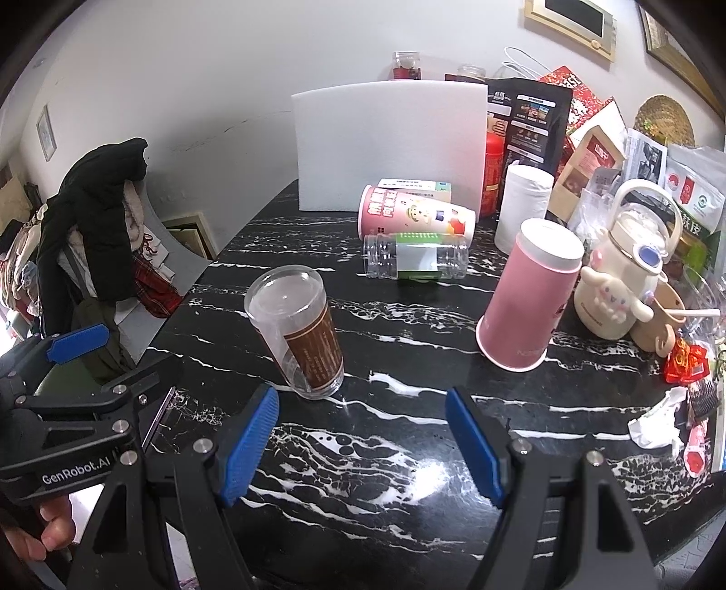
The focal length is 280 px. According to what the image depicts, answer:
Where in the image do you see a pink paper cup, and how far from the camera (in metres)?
(526, 304), 0.209 metres

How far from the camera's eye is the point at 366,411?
0.822 ft

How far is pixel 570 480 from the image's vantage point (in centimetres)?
5.6

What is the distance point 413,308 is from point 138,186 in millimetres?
1001

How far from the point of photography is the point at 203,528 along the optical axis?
42 millimetres

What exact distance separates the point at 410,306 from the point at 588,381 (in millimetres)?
238

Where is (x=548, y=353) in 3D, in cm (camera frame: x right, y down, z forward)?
(21.4, 4.6, 26.5)

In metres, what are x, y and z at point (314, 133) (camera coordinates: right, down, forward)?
(-0.087, -0.334, 0.436)

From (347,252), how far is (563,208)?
0.374 m

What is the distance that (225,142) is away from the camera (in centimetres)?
66.1

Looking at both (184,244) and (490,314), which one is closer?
(490,314)

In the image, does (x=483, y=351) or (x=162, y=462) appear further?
(x=483, y=351)

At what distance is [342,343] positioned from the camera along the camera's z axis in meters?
0.307

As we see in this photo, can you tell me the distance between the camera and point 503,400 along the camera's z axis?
23.9 cm

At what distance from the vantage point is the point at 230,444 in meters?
0.076

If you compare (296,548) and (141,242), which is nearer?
(296,548)

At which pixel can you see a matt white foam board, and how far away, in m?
(389, 145), 0.408 m

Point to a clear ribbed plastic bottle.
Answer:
[417, 260]

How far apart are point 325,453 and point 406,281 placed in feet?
0.777

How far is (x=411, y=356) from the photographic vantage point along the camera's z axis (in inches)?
11.26
